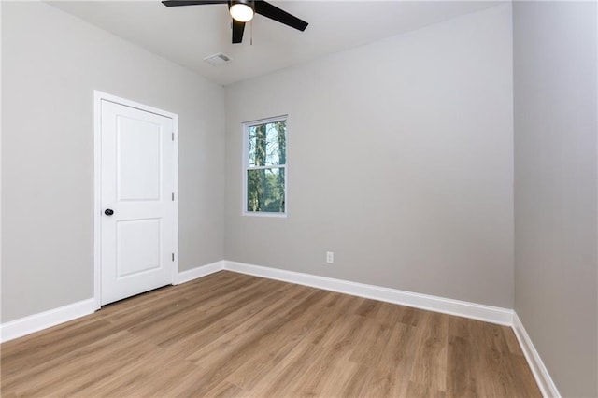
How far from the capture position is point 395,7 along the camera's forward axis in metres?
2.30

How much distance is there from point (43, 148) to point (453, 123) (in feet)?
12.1

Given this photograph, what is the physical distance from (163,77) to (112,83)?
0.63 metres

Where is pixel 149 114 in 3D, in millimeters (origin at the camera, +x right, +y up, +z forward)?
(-1761, 993, 3014)

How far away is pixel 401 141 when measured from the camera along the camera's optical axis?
8.76ft

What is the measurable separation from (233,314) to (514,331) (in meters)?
2.43

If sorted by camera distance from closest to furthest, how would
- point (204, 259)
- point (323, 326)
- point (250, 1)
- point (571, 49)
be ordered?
point (571, 49) < point (250, 1) < point (323, 326) < point (204, 259)

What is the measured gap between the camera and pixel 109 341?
1990 millimetres

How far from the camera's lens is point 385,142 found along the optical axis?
2748 millimetres

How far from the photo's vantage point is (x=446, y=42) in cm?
248

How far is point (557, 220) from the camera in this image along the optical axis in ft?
4.50

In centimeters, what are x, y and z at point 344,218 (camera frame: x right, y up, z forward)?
(53, -22, 300)

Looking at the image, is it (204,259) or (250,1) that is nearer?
(250,1)

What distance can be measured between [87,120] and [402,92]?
3.17 m

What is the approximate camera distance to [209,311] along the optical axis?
8.25ft

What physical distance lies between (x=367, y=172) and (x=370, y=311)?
1440mm

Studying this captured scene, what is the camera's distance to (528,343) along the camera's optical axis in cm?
177

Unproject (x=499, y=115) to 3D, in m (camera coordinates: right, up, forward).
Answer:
(1.77, 0.74, 2.26)

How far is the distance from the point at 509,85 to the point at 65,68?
3.99 m

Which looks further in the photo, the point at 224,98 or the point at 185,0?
the point at 224,98

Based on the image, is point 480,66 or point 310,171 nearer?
point 480,66

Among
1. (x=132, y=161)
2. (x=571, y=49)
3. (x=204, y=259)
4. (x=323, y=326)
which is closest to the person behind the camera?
(x=571, y=49)

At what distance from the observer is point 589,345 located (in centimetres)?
104
